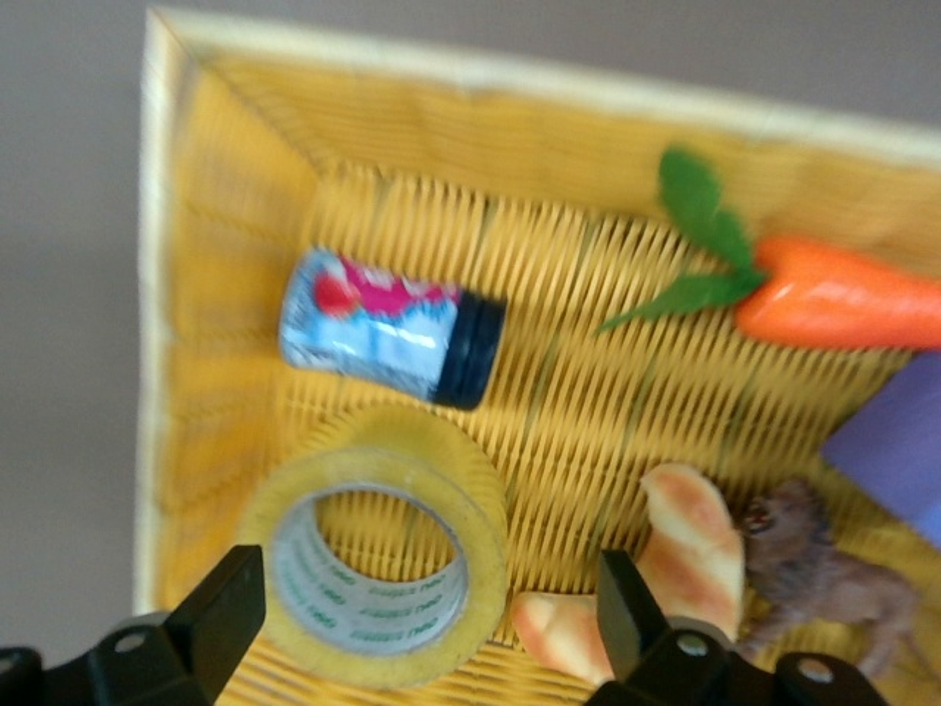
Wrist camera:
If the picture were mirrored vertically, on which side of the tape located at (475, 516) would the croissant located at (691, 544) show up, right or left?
Right.
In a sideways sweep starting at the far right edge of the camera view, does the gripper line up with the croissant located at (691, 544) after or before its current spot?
Before.
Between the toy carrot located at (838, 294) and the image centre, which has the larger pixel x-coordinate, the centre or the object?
The object.
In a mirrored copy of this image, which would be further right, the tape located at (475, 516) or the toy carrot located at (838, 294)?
The tape.
